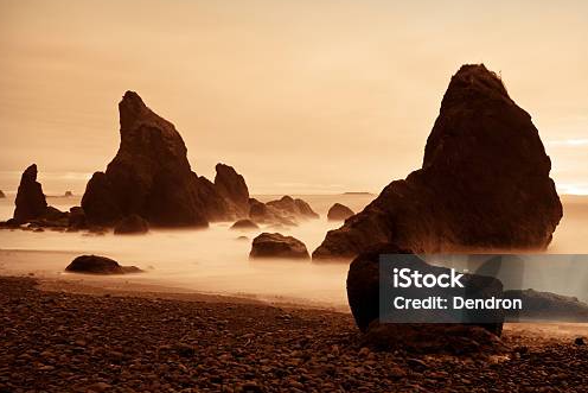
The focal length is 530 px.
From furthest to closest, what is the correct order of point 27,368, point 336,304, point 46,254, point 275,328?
point 46,254 → point 336,304 → point 275,328 → point 27,368

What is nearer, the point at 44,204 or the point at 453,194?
the point at 453,194

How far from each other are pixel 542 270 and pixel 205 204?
53.8 m

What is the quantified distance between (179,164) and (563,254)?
4874cm

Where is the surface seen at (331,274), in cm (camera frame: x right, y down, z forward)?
(202, 422, 2844)

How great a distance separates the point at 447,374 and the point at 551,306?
906 centimetres

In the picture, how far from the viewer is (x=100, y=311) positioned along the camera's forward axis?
15.3 metres

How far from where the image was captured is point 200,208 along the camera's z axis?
227 ft

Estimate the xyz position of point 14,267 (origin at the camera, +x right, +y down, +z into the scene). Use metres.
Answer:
(-15.22, 3.90, 29.47)

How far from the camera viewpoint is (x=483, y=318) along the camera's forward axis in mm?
12294

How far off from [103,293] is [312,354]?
448 inches

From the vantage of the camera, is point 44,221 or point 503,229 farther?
point 44,221

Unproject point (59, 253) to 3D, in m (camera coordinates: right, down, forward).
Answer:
(-16.90, 4.13, 38.91)

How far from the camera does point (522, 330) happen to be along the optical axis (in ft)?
49.0

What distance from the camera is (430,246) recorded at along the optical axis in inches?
1202

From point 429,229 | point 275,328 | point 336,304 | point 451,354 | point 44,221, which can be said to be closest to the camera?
point 451,354

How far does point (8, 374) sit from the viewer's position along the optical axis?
8931 millimetres

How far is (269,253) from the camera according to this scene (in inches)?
1409

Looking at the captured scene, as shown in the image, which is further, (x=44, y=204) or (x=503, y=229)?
(x=44, y=204)

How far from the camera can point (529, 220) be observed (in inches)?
1248

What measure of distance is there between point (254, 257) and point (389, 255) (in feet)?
77.6

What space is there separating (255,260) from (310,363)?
82.6 ft

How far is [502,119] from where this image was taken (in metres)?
32.2
